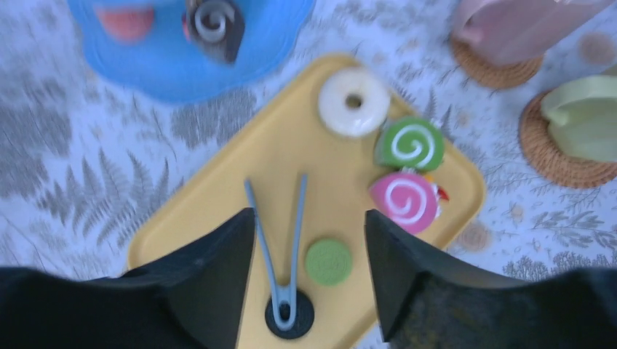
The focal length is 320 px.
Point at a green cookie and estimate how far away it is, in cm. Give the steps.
Pixel: (409, 147)
Edge pixels: (378, 139), (444, 146)
Apparent size = sqrt((444 - 378)**2 + (146 - 139)**2) = 66 px
Actual size ~ 5.9 cm
Distance = focal length * actual size / apparent size = 320 * 5.9 / 66 = 28.6 cm
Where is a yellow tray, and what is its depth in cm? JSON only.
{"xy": [284, 145], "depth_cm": 32.2}
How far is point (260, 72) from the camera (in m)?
0.318
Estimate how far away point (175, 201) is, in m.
0.311
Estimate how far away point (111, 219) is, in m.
0.320
